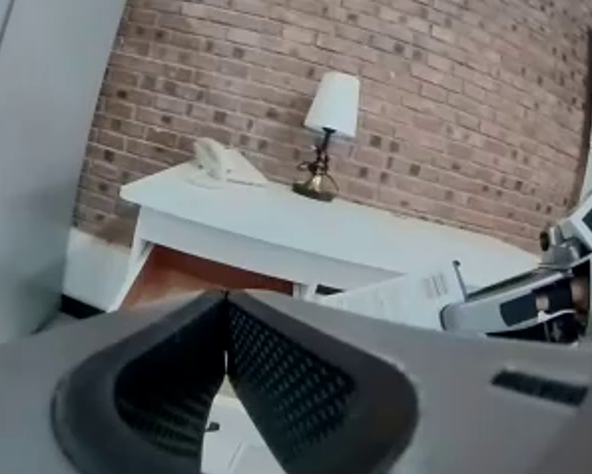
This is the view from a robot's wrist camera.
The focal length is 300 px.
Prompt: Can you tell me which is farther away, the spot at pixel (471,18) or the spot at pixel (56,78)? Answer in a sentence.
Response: Between the spot at pixel (471,18) and the spot at pixel (56,78), the one lying at greater depth is the spot at pixel (471,18).

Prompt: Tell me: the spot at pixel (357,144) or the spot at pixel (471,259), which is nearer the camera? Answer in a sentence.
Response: Between the spot at pixel (357,144) and the spot at pixel (471,259), the lens is nearest to the spot at pixel (471,259).

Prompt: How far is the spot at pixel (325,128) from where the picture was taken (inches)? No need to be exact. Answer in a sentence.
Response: The scene depth at the spot at pixel (325,128) is 34 in.

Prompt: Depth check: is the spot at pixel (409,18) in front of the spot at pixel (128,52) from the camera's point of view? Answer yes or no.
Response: No.

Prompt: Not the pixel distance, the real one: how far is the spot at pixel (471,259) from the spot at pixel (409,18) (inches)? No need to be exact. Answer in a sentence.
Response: The distance from the spot at pixel (471,259) to the spot at pixel (409,18) is 33 in.

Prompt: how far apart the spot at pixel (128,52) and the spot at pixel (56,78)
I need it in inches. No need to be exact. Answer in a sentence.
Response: The distance separating the spot at pixel (128,52) and the spot at pixel (56,78) is roughly 14 in.

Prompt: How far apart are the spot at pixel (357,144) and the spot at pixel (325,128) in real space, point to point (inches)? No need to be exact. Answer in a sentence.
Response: The straight-line distance between the spot at pixel (357,144) and the spot at pixel (325,128) is 9 in.

